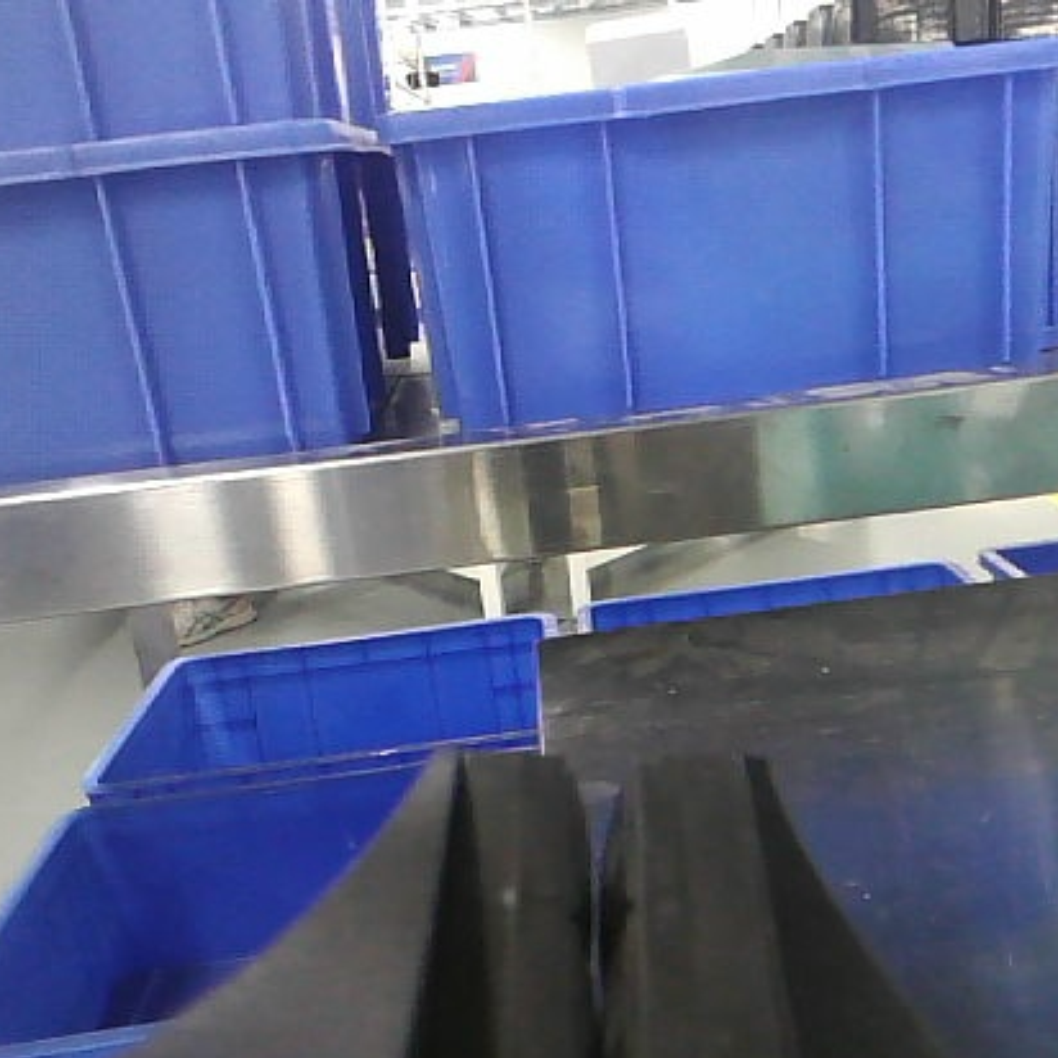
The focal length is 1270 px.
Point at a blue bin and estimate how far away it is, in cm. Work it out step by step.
Pixel: (725, 237)
Edges: (423, 278), (1047, 198)
Size in the image = √((1047 − 423)² + (278 − 198)²) = 629 px
Physical size ≈ 32.3 cm
Depth = focal length × physical size / size in the image = 1270 × 32.3 / 629 = 65.2 cm
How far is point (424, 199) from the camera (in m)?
0.632
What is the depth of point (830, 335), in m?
0.669
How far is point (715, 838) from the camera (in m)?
0.101
